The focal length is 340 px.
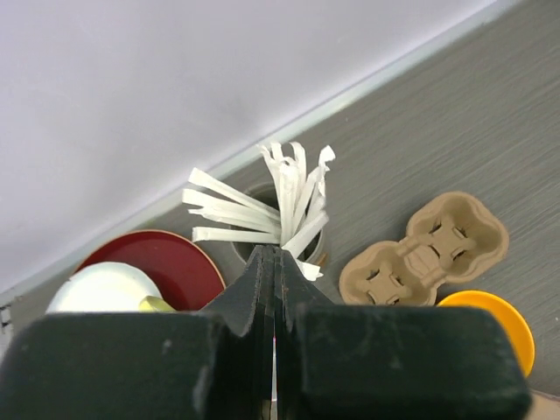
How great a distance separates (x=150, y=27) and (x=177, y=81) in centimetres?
7.8

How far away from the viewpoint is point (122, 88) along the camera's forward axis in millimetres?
392

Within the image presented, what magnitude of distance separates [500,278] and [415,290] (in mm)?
118

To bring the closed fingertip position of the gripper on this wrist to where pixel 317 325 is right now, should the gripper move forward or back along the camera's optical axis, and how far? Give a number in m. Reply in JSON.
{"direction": "back", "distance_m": 0.115}

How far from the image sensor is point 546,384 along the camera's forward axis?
0.408 meters

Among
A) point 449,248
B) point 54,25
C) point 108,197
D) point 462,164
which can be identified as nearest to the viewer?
point 54,25

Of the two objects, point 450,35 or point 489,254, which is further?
point 450,35

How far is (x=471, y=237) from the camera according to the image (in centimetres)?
45.4

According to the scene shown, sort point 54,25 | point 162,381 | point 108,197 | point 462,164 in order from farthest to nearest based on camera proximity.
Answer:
1. point 108,197
2. point 462,164
3. point 54,25
4. point 162,381

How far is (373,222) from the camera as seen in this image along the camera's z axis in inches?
19.92

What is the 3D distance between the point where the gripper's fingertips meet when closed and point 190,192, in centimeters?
21.0

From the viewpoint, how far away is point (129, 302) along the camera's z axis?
51.1 cm

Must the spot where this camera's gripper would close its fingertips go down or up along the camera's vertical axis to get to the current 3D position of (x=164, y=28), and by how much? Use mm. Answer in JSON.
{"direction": "up", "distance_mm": 210}

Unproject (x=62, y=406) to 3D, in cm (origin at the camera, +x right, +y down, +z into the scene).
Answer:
(-1.8, 1.6, 2.9)

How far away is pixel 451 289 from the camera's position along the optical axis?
44.9 centimetres

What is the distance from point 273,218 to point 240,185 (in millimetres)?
171

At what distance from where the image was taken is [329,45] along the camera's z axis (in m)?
0.493

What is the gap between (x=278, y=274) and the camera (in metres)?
0.109

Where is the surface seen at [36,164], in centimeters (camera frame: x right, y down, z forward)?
(-30.4, -5.8, 42.2)

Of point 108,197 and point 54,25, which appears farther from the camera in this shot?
point 108,197

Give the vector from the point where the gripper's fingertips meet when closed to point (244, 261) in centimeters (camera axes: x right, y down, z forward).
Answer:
(-3.5, 3.4, 21.8)

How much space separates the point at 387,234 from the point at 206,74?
12.95 inches

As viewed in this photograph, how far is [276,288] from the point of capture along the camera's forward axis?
9.7 cm

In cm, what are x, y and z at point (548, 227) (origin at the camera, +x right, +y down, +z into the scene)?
(35.9, 2.2, 45.6)

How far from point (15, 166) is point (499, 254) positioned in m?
0.591

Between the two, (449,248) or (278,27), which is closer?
(278,27)

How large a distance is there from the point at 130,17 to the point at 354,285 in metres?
0.399
